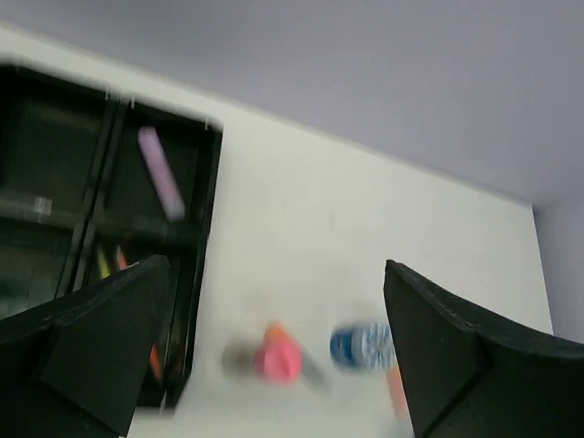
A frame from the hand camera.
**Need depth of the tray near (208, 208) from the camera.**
446 millimetres

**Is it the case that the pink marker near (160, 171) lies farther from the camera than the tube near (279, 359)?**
yes

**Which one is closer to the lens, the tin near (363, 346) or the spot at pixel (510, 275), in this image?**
the tin near (363, 346)

